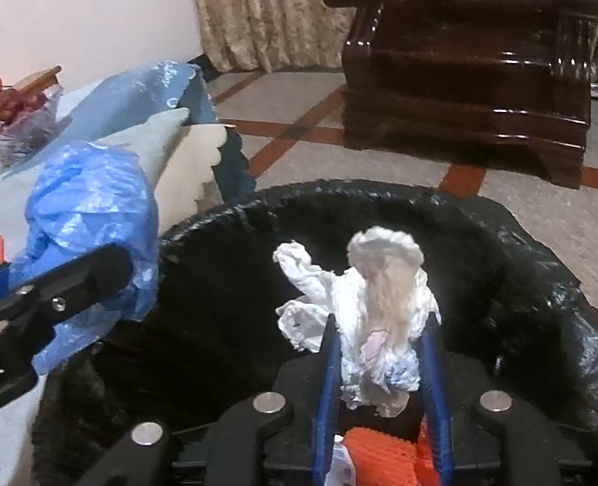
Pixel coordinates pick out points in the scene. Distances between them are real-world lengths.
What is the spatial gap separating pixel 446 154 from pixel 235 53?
68.85 inches

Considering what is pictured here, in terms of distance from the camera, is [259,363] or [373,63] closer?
[259,363]

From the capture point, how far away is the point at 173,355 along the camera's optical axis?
31.7cm

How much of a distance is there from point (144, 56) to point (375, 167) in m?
1.74

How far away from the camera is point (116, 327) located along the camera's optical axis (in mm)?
279

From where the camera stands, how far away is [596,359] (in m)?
0.15

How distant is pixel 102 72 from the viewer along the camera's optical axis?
1.98 metres

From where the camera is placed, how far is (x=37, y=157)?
713mm

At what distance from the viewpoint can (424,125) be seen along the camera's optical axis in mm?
1177

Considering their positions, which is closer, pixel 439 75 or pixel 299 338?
pixel 299 338

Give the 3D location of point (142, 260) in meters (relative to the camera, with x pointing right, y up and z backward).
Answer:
(-0.066, -0.008, -0.161)

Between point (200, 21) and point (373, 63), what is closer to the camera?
point (373, 63)

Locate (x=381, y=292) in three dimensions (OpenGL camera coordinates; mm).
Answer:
(23, -14, -112)

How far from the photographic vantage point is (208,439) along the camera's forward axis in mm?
76

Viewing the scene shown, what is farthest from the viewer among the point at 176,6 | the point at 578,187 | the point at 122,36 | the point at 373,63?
the point at 176,6

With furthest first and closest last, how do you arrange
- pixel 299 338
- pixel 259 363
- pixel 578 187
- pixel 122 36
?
pixel 122 36
pixel 578 187
pixel 259 363
pixel 299 338

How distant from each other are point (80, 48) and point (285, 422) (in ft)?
7.79

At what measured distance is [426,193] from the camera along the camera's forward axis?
278mm

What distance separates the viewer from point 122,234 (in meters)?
0.16

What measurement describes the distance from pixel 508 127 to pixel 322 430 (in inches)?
45.55

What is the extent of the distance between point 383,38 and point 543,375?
4.036ft

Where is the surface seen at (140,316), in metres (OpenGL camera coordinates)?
(-0.071, -0.032, -0.168)

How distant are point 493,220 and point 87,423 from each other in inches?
11.97
